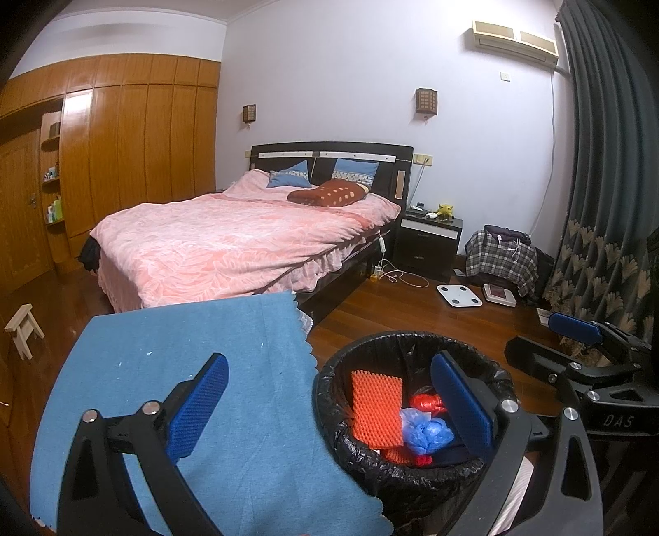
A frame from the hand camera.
sensor-to-spot at pixel (188,98) distance = 7.7 ft
Euclidean the spot at pixel (475,165)–the spot at pixel (390,134) = 2.7 ft
far object the spot at pixel (390,134) vs the spot at pixel (475,165) = the spot at pixel (390,134)
depth of the spot at pixel (301,210) = 5.0 ft
sensor-to-spot at pixel (232,120) distance = 9.1 ft
